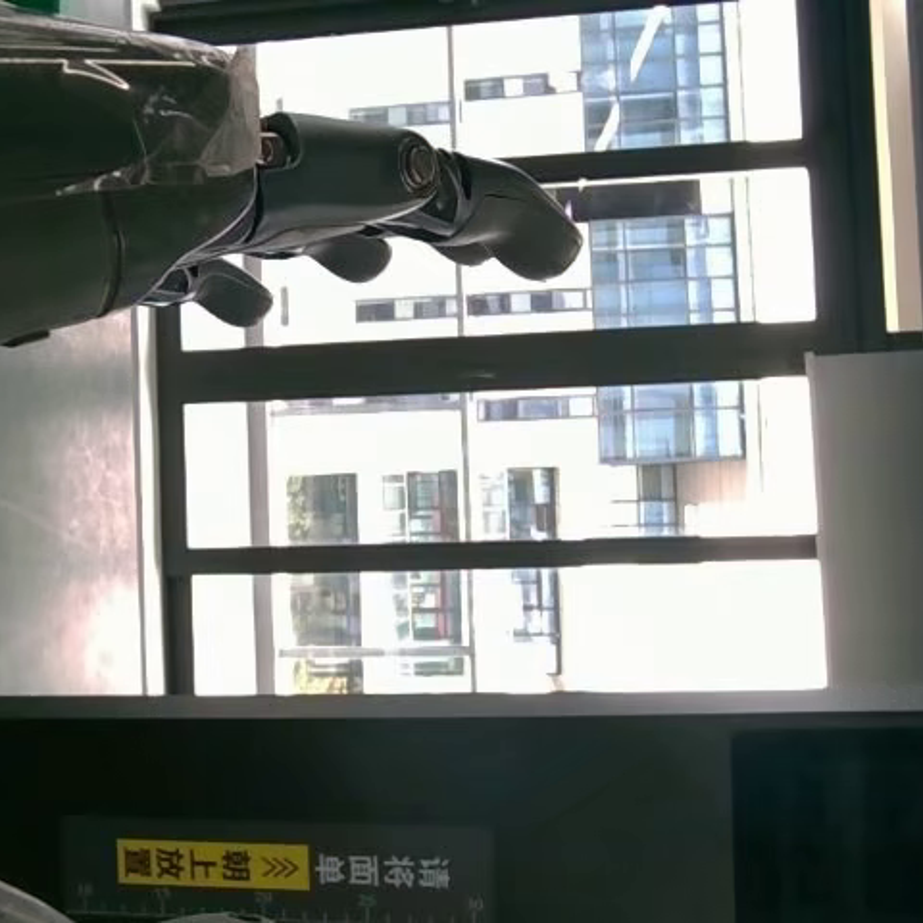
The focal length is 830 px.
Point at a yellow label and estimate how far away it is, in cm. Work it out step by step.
Position in the image: (275, 870)
Endpoints: (115, 861), (309, 867)
Size in the image = sqrt((309 - 115)**2 + (867 - 861)**2) = 194 px
Physical size ~ 8.6 cm
Depth = focal length * physical size / size in the image = 830 * 8.6 / 194 = 36.8 cm
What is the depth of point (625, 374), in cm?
185.5
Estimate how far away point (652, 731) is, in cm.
33.6
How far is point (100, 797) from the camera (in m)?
0.363
